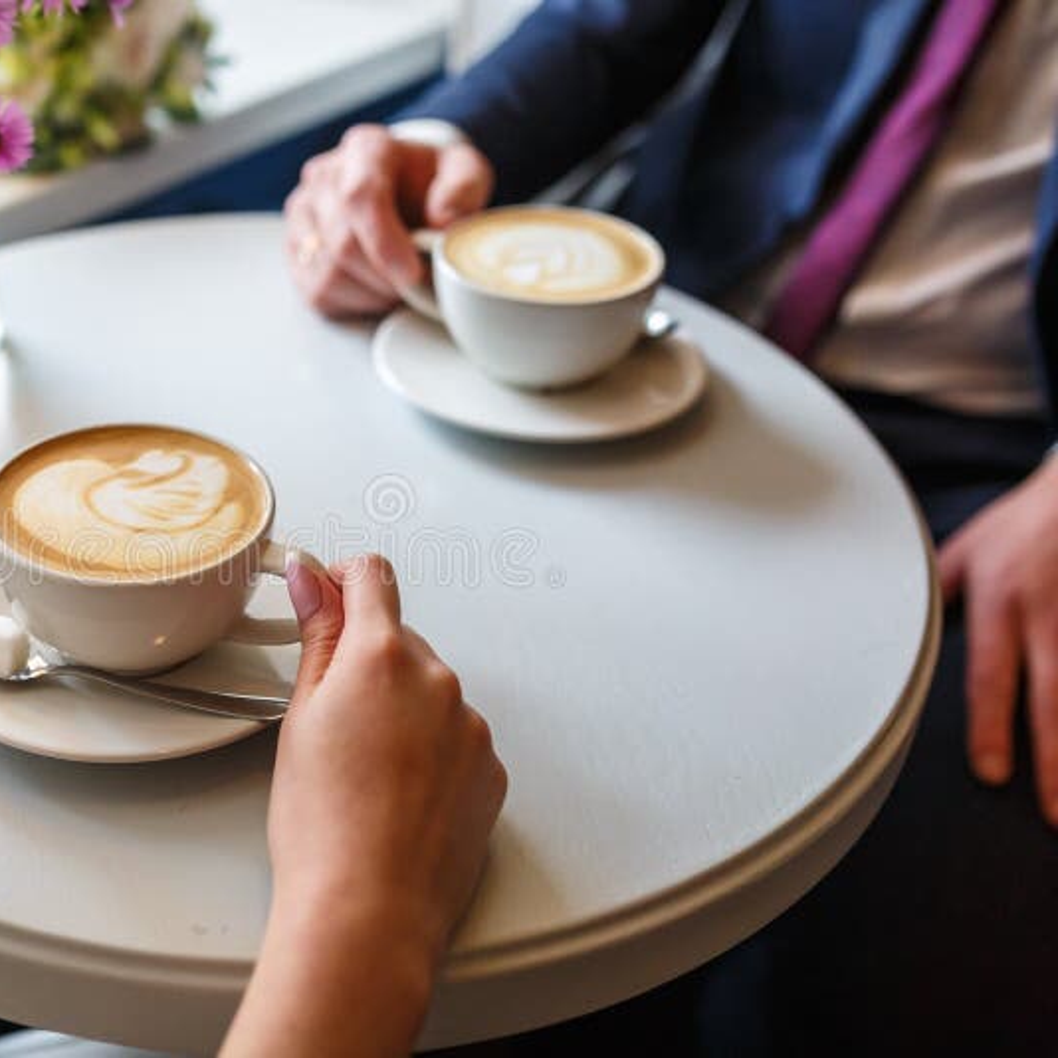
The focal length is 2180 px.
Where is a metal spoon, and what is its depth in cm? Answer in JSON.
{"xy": [145, 688], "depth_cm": 79.8}
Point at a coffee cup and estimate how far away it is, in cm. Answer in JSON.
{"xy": [135, 543], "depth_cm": 79.0}
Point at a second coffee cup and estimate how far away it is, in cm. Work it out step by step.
Position in the image: (539, 292)
Edges: (401, 292), (654, 294)
Apparent size = sqrt((654 - 401)^2 + (294 - 292)^2) = 253 px
Real size: about 11.6 cm
Distance from the camera = focal length * real size / apparent size = 2180 * 11.6 / 253 = 100.0 cm
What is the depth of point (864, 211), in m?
1.220
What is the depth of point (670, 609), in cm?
88.0
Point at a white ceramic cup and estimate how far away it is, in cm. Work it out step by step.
Position in the image: (145, 601)
Edges: (2, 589), (316, 561)
Apparent size = sqrt((316 - 2)^2 + (589 - 561)^2) = 315 px
Real size: about 11.3 cm
Distance from the camera = focal length * real size / apparent size = 2180 * 11.3 / 315 = 78.2 cm
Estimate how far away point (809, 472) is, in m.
0.973
